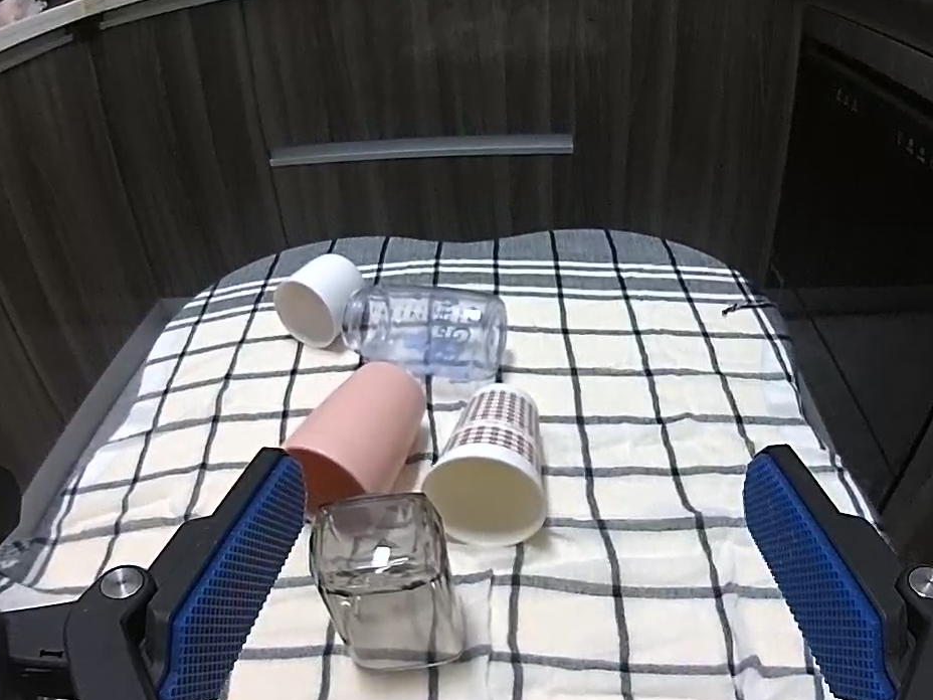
Splitting the photo down the middle, which half would be safe to throw away if the dishwasher is needed, left or right?
=> left
Which of the dishwasher or the patterned paper cup at (x=491, y=466) would a ball rolled straight from the camera at constant speed take longer to hit, if aimed at each in turn?
=> the dishwasher
Turn the photo upside down with a half-turn. Is the patterned paper cup at (x=491, y=466) then to the left or right of the dishwasher?
=> right
To crop the dishwasher out of the photo while keeping the pink cup at (x=355, y=435), which edge should you trim from: bottom or top?
=> top
To get the dishwasher sharp after focusing on the patterned paper cup at (x=491, y=466), would the focus have to move farther out?
=> yes
If the camera were pointing due north, would the patterned paper cup at (x=491, y=466) be west or east of the white cup at (x=317, y=297)?
=> east
